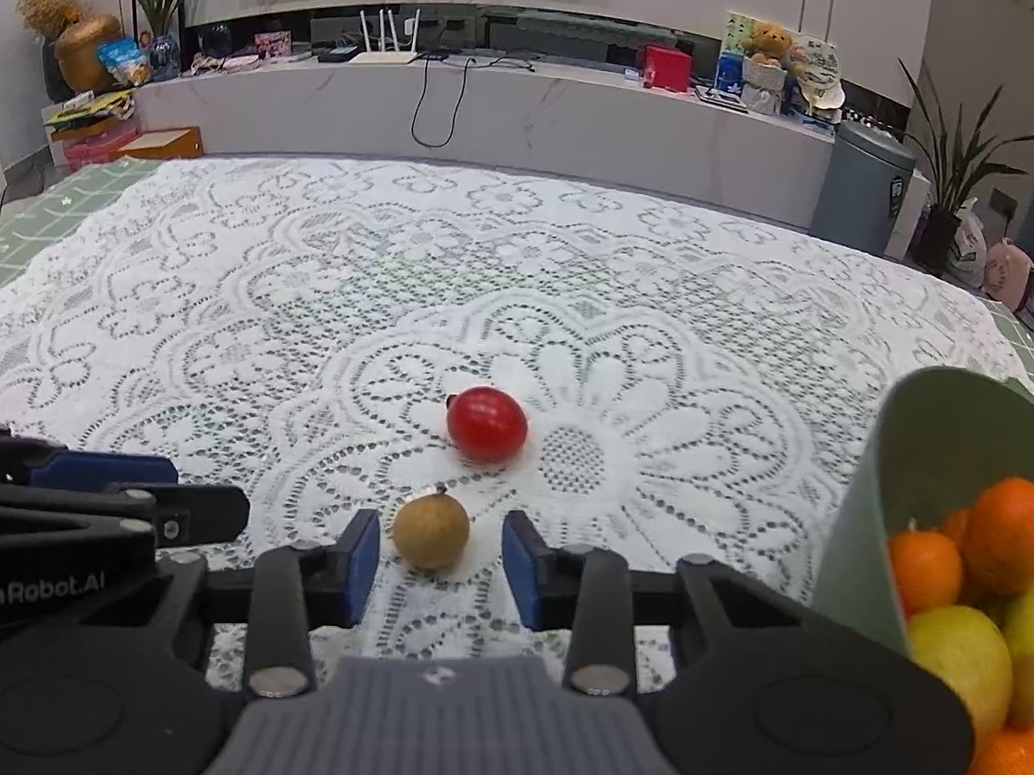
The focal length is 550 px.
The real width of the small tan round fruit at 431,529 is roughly 2.7 cm.
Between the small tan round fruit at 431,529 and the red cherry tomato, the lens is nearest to the small tan round fruit.
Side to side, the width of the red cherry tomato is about 3.2 cm.
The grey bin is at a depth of 103.7 cm.
